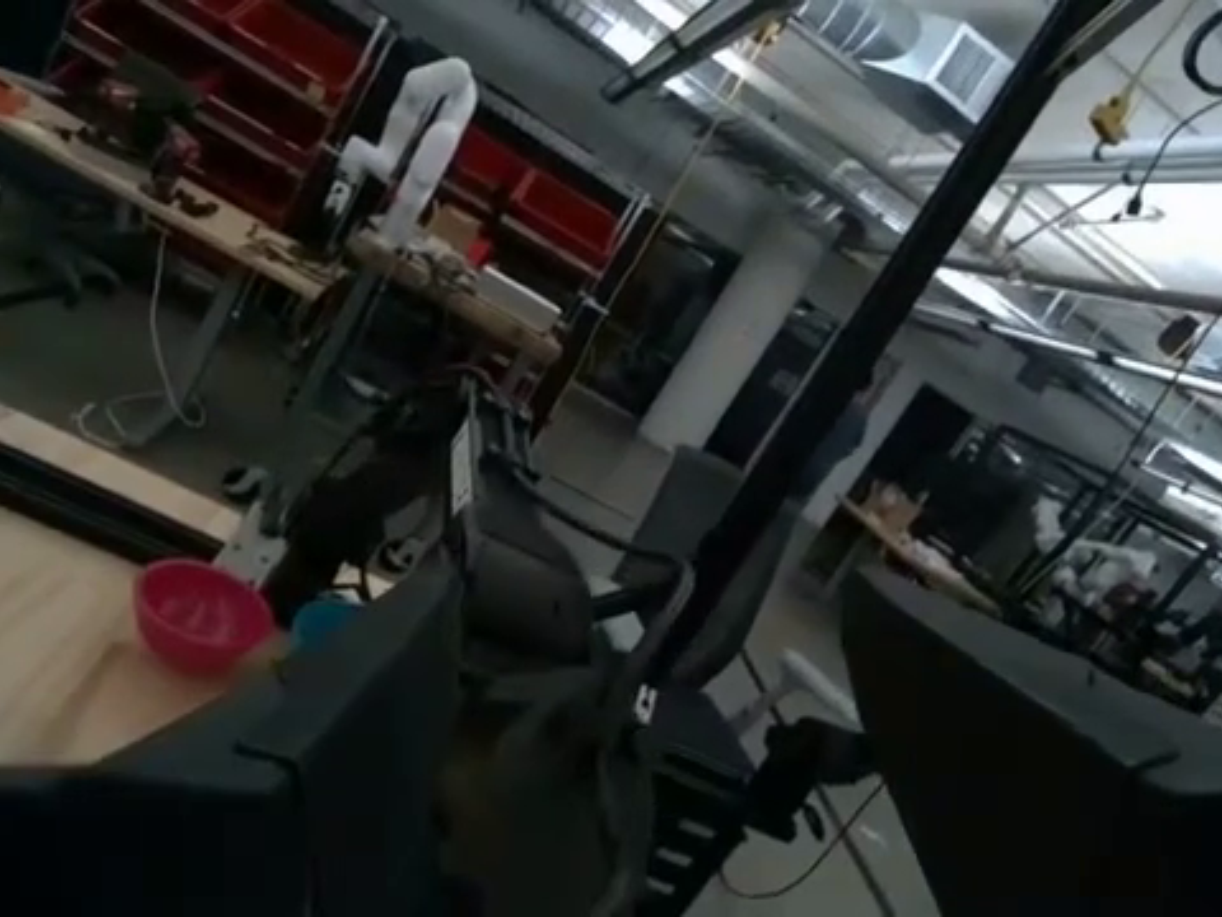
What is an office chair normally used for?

Sitting on

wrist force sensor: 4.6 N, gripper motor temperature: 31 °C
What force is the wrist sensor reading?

4.6 N

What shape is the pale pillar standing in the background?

Cylindrical

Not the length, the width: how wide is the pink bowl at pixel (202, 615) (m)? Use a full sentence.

The real-world width of the pink bowl at pixel (202, 615) is close to 0.108 m.

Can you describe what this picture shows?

A tilted view of a robotics workshop, with dark gripper fingers in front, a pink bowl on a wooden table, a white robot arm on a bench, and red storage bins behind.

